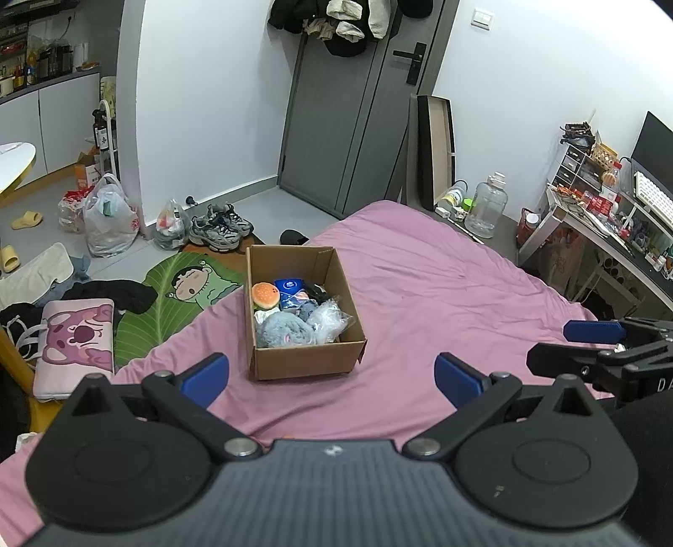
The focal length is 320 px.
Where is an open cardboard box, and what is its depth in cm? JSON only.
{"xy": [303, 362], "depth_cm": 41.3}
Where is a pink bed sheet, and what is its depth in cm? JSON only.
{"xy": [442, 303], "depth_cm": 63.2}
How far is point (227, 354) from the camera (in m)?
0.453
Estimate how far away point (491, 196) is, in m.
0.912
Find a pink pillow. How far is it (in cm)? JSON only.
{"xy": [78, 337], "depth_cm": 71.8}
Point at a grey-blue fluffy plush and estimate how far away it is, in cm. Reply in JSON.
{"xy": [284, 333], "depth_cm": 42.2}
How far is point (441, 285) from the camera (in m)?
0.681
